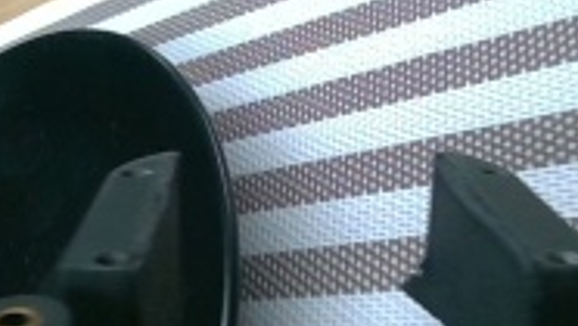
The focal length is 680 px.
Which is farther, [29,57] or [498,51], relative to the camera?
[29,57]

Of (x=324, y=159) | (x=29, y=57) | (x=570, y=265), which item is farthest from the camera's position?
(x=29, y=57)

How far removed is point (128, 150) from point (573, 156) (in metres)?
0.11

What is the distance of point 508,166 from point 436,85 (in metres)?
0.03

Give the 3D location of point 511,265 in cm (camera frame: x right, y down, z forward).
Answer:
(2.4, 1.1, 7.5)

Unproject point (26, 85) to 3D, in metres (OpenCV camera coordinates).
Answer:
(-0.087, -0.026, 0.219)

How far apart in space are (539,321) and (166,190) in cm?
4.8

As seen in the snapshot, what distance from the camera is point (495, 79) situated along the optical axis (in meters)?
0.15

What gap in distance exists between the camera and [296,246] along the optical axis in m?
0.16

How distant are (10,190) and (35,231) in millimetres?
24

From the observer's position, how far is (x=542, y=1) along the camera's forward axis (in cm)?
15.0

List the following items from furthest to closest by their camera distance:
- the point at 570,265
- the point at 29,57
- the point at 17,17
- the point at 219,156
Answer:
the point at 17,17, the point at 29,57, the point at 219,156, the point at 570,265

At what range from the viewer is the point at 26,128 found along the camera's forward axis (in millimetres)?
220

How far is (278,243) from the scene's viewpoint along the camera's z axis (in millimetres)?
159

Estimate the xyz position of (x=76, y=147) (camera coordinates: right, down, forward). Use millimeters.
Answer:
(-65, -5, 204)

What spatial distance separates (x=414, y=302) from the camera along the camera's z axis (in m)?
0.13

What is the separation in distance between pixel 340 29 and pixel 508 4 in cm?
4.4

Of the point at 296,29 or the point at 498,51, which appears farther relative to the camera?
the point at 296,29

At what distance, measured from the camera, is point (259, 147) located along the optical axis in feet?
0.58

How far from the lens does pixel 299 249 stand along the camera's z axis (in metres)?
0.15

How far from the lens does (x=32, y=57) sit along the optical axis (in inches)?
8.46

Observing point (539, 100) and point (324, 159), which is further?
point (324, 159)
